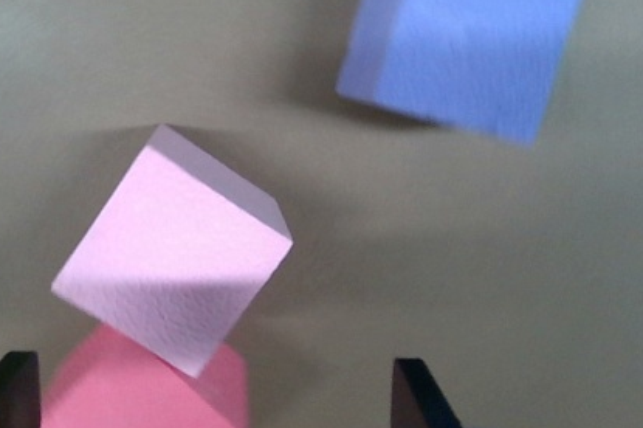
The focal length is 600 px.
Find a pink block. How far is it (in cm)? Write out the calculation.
Position in the image: (185, 241)
Edges: (105, 206), (248, 302)
Size in pixels = sqrt((248 - 105)**2 + (302 - 206)**2) = 172 px
Actual size ~ 5.8 cm
Depth = focal length * actual size / size in pixels = 600 * 5.8 / 172 = 20.2 cm
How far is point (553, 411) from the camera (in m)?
0.286
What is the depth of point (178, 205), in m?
0.200
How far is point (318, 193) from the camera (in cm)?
26.3
